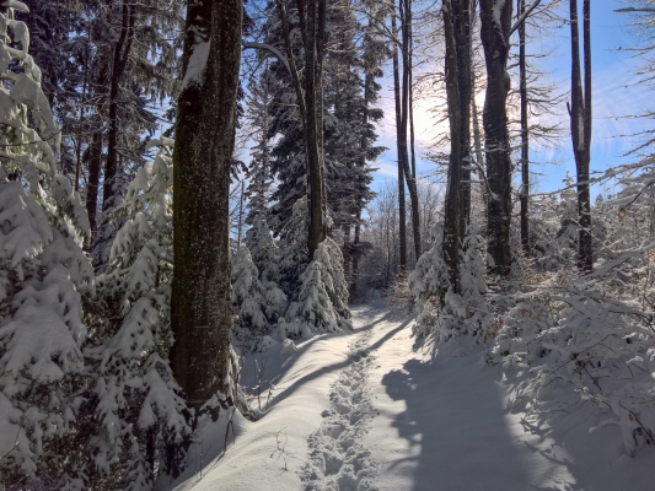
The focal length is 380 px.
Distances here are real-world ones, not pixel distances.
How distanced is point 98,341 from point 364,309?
16.3 metres

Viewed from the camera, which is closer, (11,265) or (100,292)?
(11,265)

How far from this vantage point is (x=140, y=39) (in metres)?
11.0

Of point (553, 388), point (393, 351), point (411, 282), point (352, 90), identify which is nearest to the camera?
point (553, 388)

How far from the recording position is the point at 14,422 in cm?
280

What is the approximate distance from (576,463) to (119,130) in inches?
495

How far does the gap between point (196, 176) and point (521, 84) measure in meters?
14.2

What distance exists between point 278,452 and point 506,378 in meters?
2.53

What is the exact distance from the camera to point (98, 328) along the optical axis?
387 centimetres

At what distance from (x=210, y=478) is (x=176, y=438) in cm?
77

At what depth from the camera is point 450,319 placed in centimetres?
633

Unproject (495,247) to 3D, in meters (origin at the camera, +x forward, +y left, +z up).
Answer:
(6.97, -3.09, -0.03)

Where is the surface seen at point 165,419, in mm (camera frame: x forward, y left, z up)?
(3339, 1418, -1521)

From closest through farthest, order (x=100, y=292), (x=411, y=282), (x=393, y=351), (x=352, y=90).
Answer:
(x=100, y=292) < (x=393, y=351) < (x=411, y=282) < (x=352, y=90)

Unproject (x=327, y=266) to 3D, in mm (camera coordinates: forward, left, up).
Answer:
(9969, -4, -564)

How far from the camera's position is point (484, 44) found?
7.04 meters

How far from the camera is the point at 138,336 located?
3.55m

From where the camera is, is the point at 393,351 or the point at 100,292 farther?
the point at 393,351

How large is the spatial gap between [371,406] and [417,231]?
501 inches

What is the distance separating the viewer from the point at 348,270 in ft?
69.6

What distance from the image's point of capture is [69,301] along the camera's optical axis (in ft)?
10.5

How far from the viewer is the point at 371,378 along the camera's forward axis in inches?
211

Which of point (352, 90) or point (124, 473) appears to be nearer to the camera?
point (124, 473)
